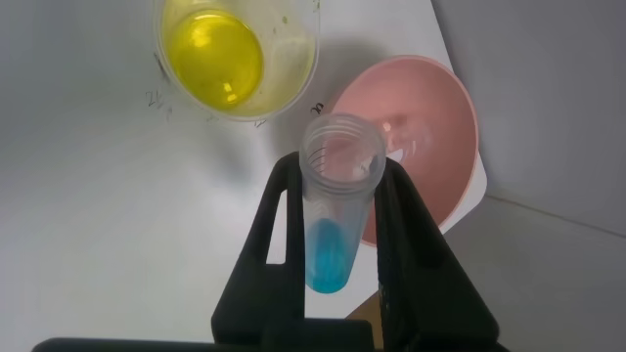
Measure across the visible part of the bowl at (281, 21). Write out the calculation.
Real span ~ 12.1 cm
Edge pixels: (160, 60), (316, 60)
Span in the image = 316 - 160 = 156 px
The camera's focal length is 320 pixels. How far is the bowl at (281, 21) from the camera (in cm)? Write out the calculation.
Distance from the camera = focal length * real span / span in the image = 320 * 12.1 / 156 = 24.8 cm
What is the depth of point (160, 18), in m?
0.22
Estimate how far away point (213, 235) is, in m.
0.28
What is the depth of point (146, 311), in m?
0.27
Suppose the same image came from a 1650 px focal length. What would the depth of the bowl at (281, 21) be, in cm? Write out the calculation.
Distance from the camera = focal length * real span / span in the image = 1650 * 12.1 / 156 = 128.0 cm
